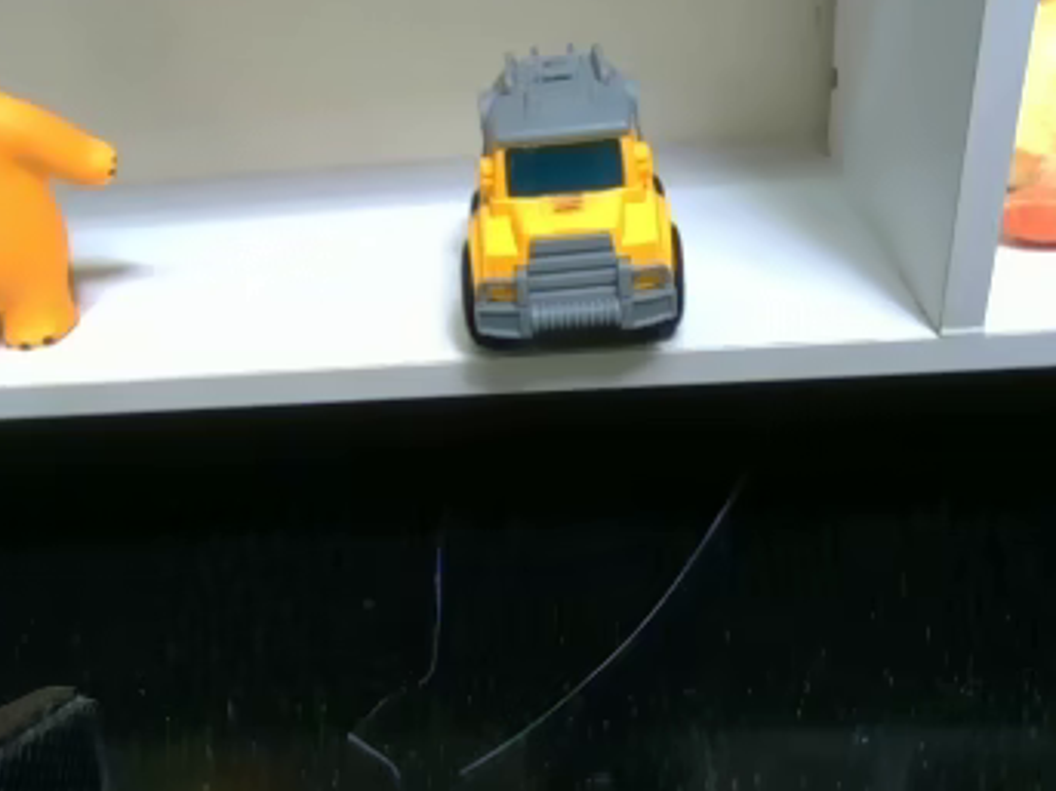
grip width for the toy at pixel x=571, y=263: 0.053 m
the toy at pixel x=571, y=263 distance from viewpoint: 0.265 m
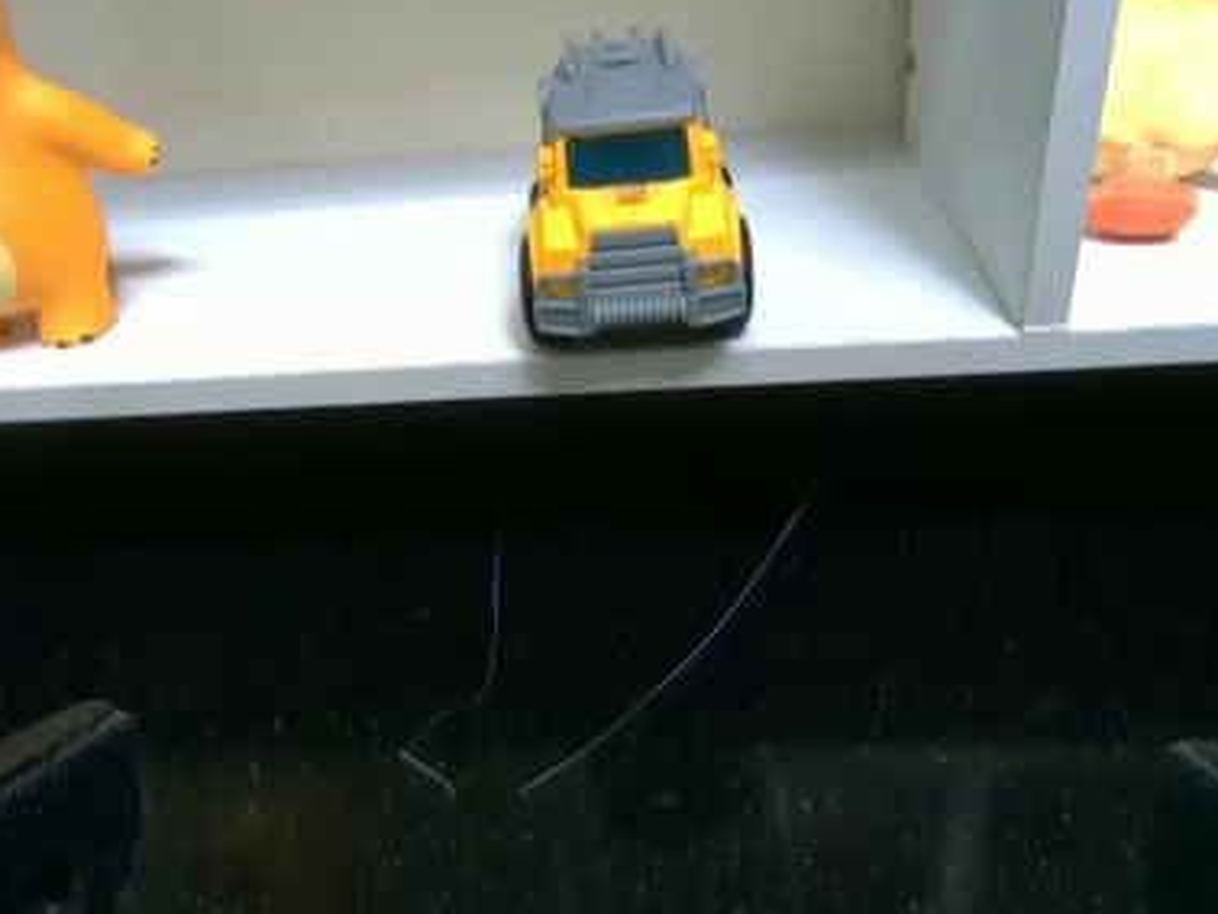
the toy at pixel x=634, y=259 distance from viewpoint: 0.266 m
